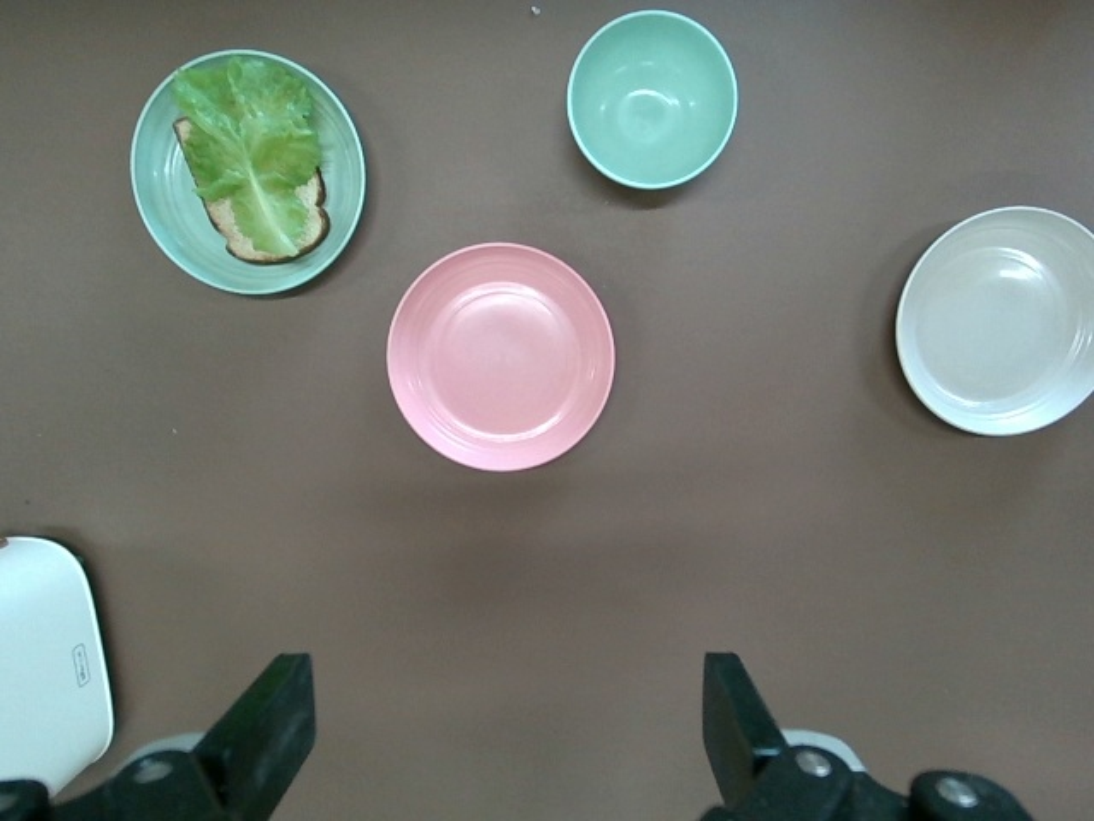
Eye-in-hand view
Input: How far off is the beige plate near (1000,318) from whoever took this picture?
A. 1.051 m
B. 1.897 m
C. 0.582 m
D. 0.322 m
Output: C. 0.582 m
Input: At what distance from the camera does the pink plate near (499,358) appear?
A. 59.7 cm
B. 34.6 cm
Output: A. 59.7 cm
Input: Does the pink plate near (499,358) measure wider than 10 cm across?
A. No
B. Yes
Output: B. Yes
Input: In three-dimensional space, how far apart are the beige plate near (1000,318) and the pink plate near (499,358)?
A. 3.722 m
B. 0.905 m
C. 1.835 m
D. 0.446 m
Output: D. 0.446 m
